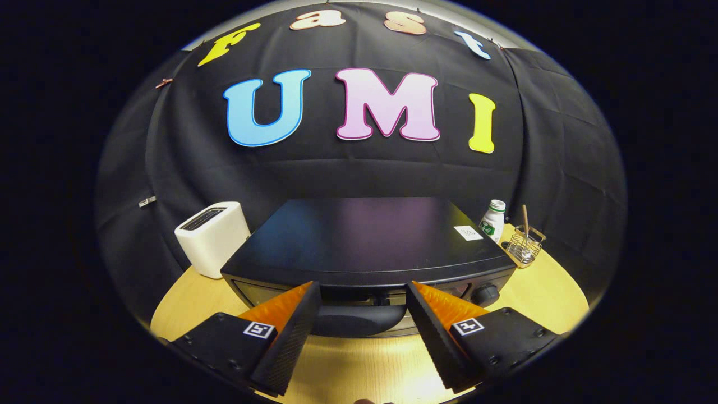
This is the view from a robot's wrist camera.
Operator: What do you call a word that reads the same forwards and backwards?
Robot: A palindrome
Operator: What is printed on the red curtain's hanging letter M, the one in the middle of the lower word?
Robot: Nothing visible; and the curtain is black, not red.
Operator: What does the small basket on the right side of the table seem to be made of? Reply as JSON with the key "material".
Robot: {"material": "metal wire"}
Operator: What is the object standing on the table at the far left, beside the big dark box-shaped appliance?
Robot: A white toaster-like appliance
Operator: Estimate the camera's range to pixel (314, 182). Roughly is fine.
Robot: 60cm.
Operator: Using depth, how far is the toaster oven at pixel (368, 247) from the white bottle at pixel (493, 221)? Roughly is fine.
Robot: 32cm.
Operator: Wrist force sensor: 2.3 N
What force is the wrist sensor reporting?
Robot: 2.3 N
